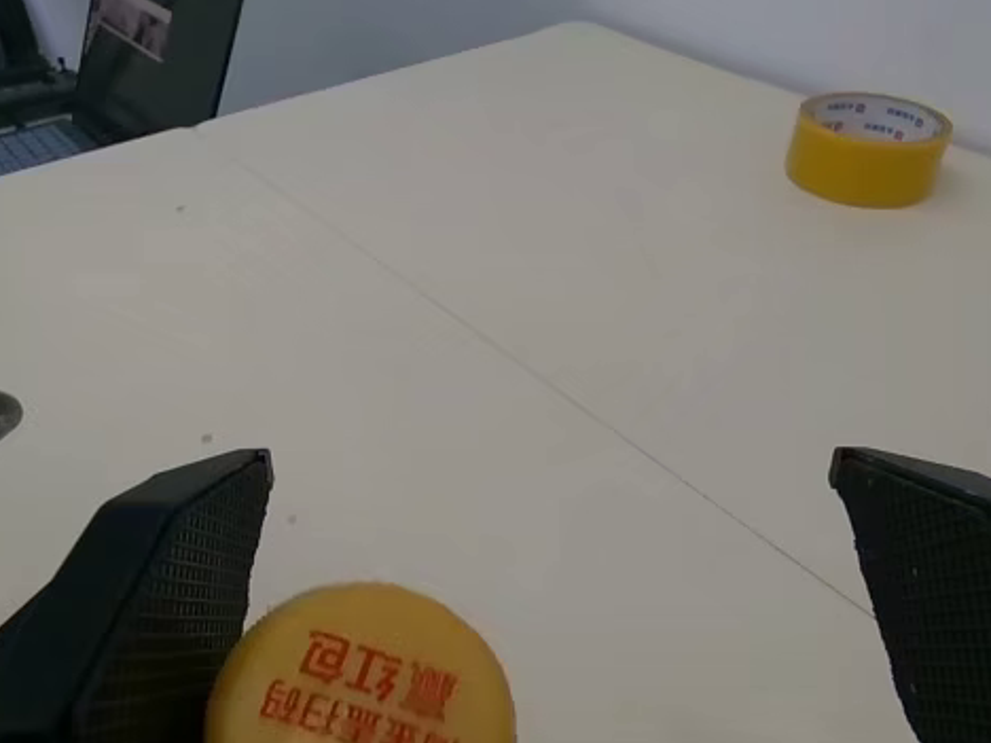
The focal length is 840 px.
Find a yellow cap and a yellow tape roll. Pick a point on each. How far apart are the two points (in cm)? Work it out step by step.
Yellow cap: pixel (363, 714), depth ≈ 7.3 cm
Yellow tape roll: pixel (867, 151), depth ≈ 46.6 cm
Gap across the image ≈ 28.7 cm
Depth gap = 46.6 − 7.3 = 39.3 cm
Distance = √(gap across the image² + depth gap²) = √(28.7² + 39.3²) = 48.7 cm
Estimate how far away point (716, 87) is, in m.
0.623
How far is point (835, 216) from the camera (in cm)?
47.8
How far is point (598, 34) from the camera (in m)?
0.722
